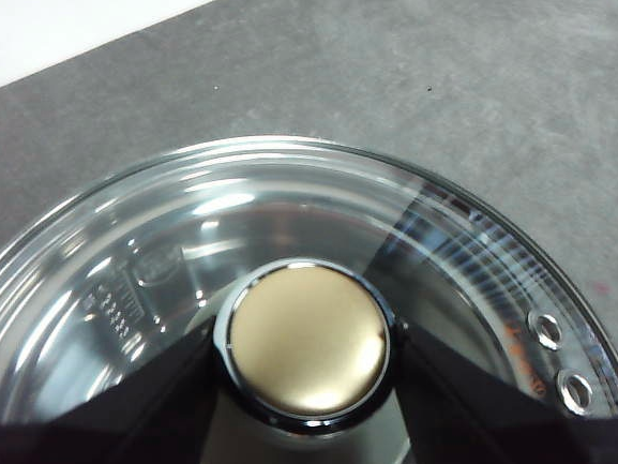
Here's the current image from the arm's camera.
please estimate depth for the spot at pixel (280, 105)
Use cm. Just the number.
48.7
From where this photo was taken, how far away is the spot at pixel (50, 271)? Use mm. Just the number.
175
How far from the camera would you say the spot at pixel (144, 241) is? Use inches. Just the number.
7.7
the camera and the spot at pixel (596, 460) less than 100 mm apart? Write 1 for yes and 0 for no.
1
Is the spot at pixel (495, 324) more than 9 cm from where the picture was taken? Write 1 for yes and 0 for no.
1
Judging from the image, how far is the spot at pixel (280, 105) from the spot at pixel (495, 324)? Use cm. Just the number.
35.6
